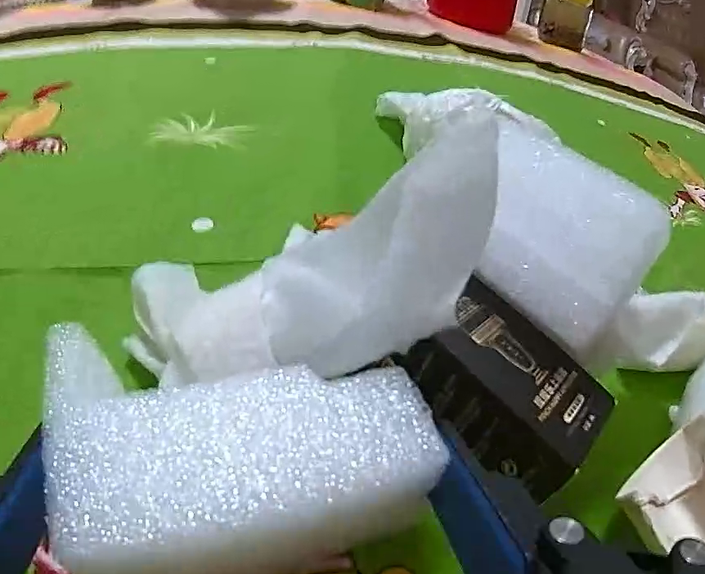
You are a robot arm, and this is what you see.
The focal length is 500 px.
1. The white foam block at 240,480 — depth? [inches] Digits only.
3.5
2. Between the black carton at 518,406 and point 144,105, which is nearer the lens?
black carton at 518,406
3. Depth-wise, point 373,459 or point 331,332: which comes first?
point 373,459
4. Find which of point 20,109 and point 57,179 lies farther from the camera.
point 20,109
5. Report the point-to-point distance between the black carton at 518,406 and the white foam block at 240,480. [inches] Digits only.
3.2
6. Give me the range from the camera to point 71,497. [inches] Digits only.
3.1
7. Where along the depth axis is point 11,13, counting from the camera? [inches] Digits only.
18.4
